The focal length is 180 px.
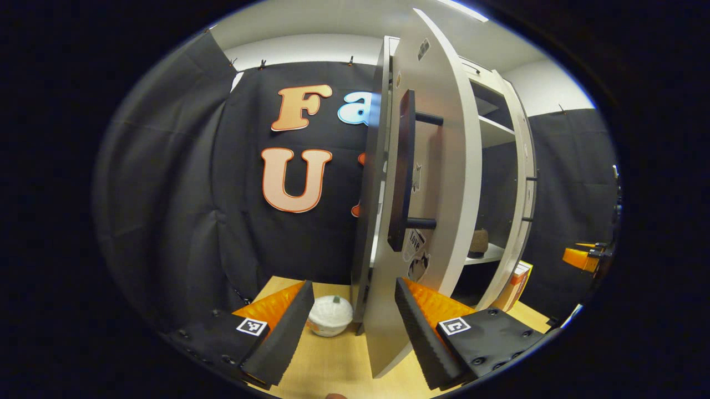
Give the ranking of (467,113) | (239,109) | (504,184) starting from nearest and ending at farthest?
(467,113) < (504,184) < (239,109)

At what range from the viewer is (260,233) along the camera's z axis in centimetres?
79.7

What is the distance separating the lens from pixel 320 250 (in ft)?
2.629

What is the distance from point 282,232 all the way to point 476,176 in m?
0.834

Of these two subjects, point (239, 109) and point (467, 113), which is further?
point (239, 109)

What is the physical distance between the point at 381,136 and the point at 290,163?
0.533 metres

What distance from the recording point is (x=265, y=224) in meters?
0.790

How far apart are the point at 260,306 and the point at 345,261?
0.761 meters

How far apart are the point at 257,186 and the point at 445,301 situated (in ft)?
2.891

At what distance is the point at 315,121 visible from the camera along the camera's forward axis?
0.743m

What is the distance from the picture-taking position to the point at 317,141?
748mm

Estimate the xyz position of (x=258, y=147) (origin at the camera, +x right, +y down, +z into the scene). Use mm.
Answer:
(-470, -304, 752)

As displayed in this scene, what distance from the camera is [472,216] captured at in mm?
107

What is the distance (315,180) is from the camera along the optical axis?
0.758 m

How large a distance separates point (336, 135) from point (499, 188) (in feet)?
2.448

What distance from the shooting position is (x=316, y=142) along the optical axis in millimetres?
748

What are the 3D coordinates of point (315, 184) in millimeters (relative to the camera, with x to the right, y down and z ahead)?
(-166, -84, 760)

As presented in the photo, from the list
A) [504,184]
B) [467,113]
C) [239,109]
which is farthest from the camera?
[239,109]

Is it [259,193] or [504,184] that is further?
[259,193]

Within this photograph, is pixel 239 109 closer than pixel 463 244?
No

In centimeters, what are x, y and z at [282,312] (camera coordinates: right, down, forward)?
(-4.5, 7.9, 8.4)

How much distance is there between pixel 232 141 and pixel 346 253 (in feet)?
2.825

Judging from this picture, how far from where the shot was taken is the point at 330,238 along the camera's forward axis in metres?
0.792
